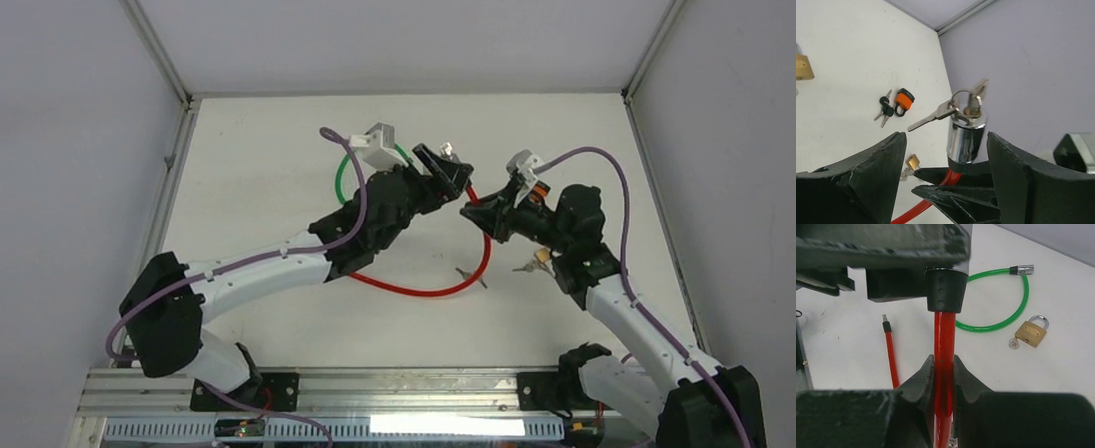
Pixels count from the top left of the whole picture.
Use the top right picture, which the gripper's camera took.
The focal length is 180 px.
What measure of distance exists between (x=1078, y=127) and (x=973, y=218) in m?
0.49

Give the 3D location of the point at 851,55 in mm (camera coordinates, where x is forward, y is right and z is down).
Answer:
(394, -206, -127)

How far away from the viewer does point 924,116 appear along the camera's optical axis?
541 mm

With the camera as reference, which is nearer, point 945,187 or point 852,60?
point 945,187

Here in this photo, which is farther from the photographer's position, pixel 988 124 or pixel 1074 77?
pixel 988 124

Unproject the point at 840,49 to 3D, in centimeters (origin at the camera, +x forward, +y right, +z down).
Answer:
(37.8, -22.0, -13.4)

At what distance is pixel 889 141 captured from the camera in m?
0.12

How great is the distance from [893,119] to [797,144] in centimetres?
19.7

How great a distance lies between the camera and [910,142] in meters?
0.47

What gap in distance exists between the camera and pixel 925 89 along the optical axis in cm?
57.8

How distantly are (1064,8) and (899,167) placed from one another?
0.67m

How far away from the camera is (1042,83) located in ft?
1.89

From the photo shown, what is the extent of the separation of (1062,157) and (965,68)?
593mm

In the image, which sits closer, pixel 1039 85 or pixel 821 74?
pixel 821 74

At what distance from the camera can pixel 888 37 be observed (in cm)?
50.6

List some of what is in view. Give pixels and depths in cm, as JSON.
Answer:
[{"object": "silver key", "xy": [976, 93], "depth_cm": 11.0}]

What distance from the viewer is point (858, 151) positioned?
0.35 meters

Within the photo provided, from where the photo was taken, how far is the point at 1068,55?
536 mm
